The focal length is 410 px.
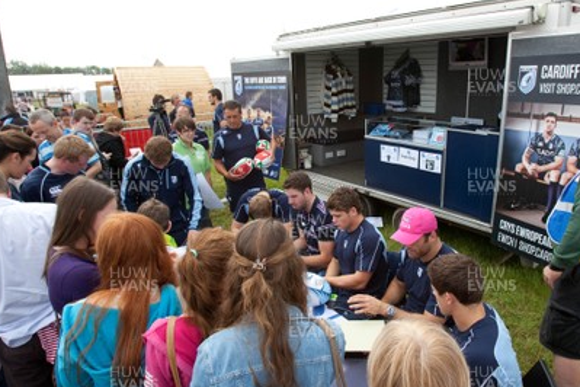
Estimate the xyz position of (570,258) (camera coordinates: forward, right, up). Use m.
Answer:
(2.09, 1.51, -0.35)

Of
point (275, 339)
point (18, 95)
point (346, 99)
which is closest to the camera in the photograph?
point (275, 339)

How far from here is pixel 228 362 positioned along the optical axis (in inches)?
47.2

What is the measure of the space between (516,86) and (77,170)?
409cm

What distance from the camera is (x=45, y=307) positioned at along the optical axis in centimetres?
221

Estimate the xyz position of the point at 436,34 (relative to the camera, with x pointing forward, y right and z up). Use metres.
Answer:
(4.31, 1.59, 1.71)

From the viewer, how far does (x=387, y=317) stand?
2.51 m

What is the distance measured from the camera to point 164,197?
395 centimetres

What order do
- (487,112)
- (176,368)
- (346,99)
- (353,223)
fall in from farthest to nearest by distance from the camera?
(346,99) > (487,112) > (353,223) > (176,368)

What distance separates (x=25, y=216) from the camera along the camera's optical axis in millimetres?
2152

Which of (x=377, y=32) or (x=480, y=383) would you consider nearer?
(x=480, y=383)

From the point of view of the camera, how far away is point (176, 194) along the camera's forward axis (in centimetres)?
398

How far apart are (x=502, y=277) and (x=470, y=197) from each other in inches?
37.0

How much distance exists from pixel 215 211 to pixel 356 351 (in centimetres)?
530

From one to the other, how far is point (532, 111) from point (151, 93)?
18937mm

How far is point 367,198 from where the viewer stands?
6.35 meters

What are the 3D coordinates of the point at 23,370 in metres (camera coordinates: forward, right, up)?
(2.24, -1.35, -0.91)

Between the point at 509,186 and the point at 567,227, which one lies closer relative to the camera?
the point at 567,227

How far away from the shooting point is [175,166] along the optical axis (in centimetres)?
394

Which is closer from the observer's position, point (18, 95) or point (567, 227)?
point (567, 227)

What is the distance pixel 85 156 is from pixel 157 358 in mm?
2854

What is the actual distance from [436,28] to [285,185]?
245 centimetres

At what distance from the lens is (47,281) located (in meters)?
1.96
